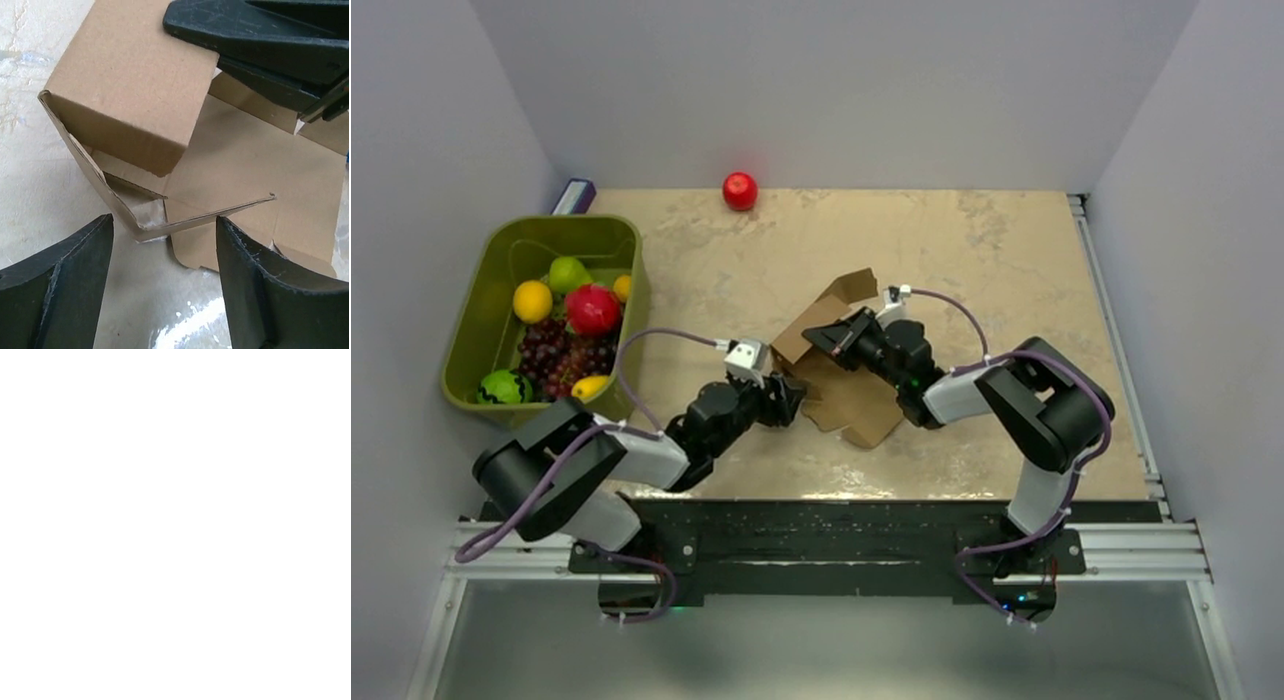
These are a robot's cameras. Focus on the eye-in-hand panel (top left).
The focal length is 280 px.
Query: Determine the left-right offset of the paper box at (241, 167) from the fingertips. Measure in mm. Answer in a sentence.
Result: The left-right offset of the paper box at (241, 167) with respect to the end effector is 63 millimeters to the right.
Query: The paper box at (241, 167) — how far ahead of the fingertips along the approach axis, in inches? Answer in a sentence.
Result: Along the tool axis, the paper box at (241, 167) sits beyond the tool tip by 3.6 inches.
